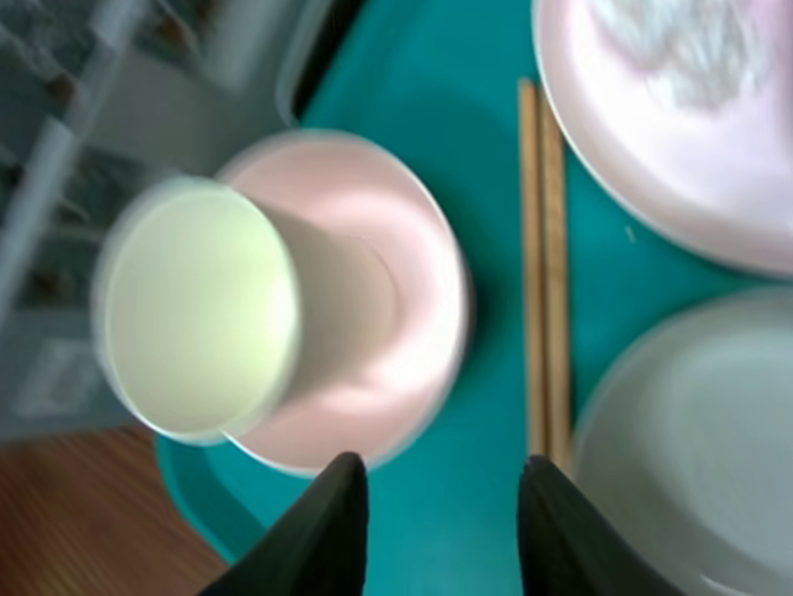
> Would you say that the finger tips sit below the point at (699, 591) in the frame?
no
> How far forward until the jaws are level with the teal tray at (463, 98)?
roughly 17.2 centimetres
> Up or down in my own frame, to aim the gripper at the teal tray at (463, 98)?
up
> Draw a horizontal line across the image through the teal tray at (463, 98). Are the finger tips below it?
yes
